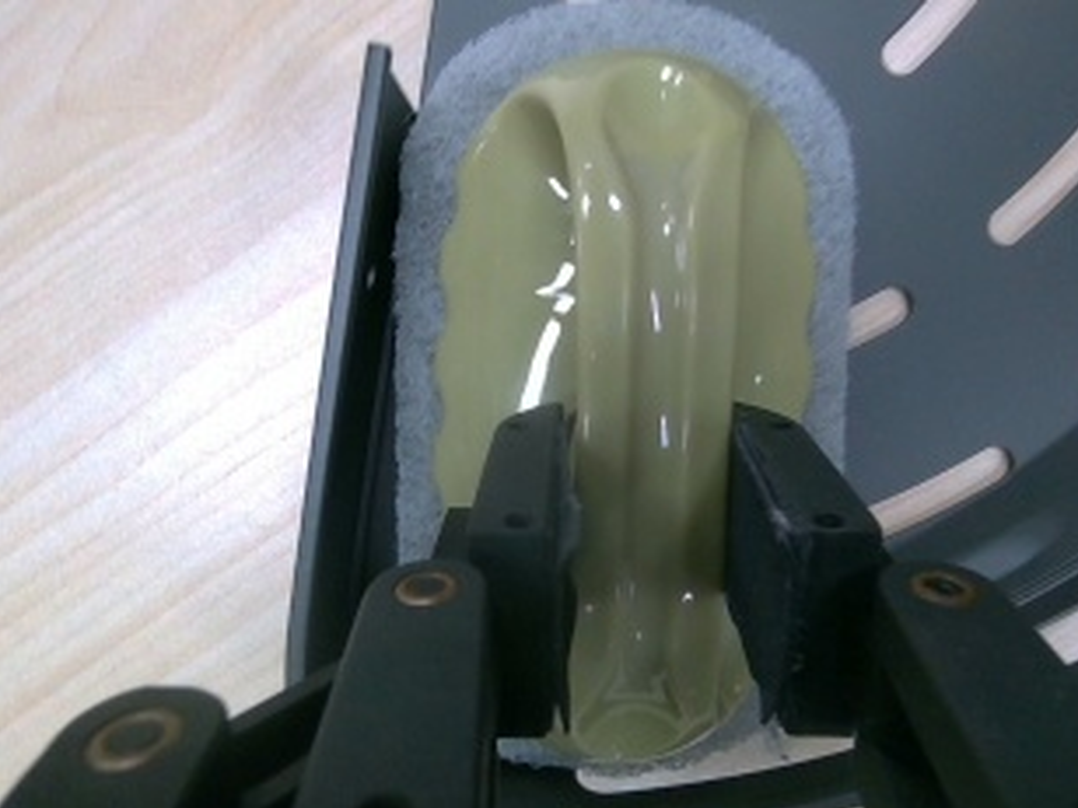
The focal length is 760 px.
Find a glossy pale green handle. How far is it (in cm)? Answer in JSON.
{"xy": [628, 271], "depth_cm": 9.4}
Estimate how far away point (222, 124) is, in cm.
14.9
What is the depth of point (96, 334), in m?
0.154
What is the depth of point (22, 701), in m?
0.163
